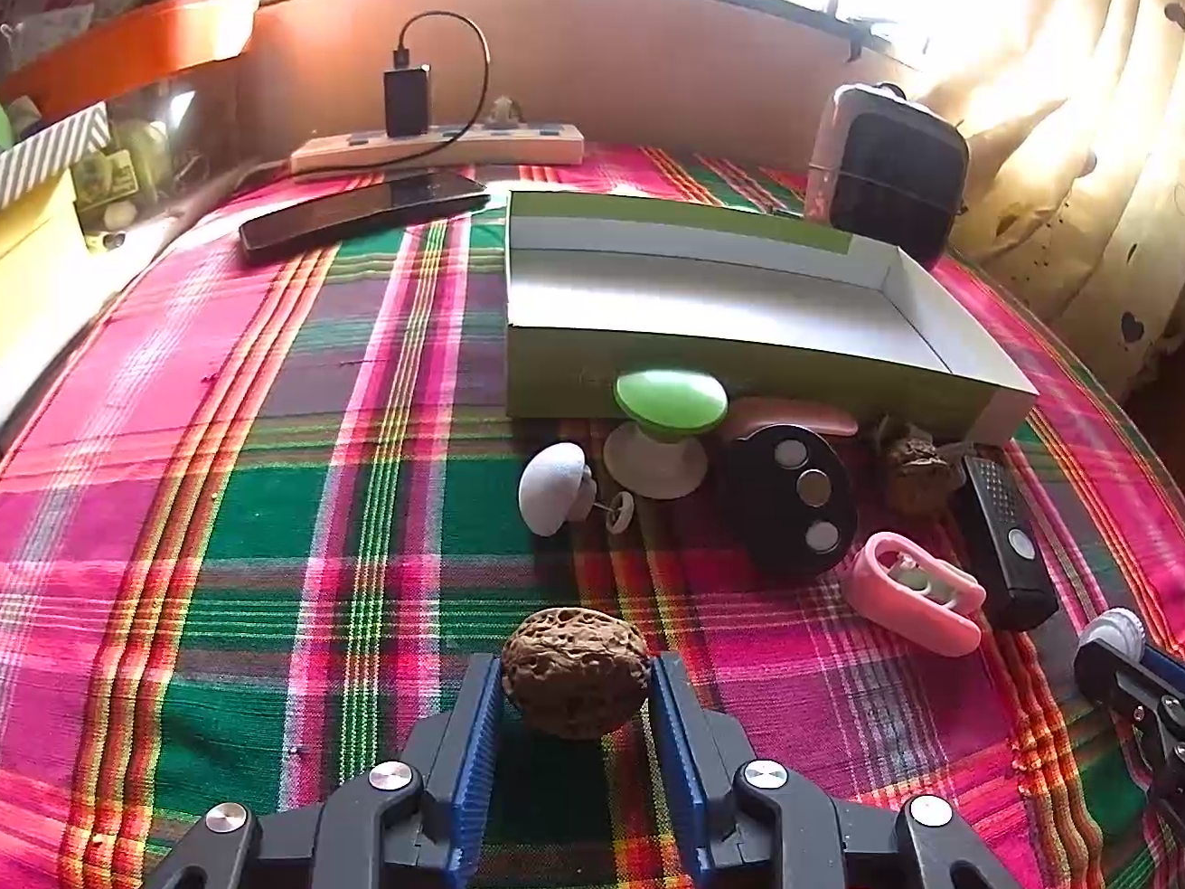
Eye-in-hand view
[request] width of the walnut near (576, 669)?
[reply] roughly 2.9 cm
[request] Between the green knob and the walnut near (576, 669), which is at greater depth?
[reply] the green knob
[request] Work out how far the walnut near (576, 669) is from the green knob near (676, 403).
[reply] roughly 8.3 cm
